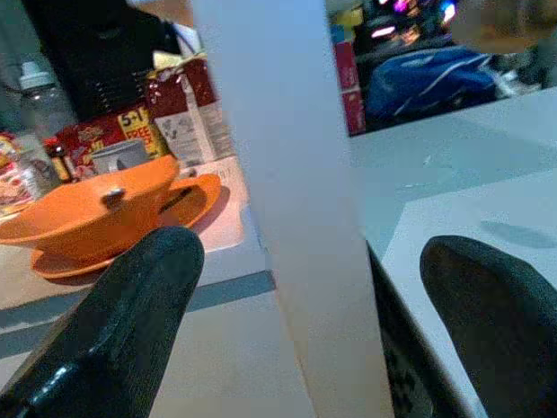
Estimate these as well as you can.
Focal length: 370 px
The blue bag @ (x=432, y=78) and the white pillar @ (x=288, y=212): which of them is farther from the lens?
blue bag
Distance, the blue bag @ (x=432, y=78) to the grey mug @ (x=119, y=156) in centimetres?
73
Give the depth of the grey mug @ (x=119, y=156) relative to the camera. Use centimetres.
53
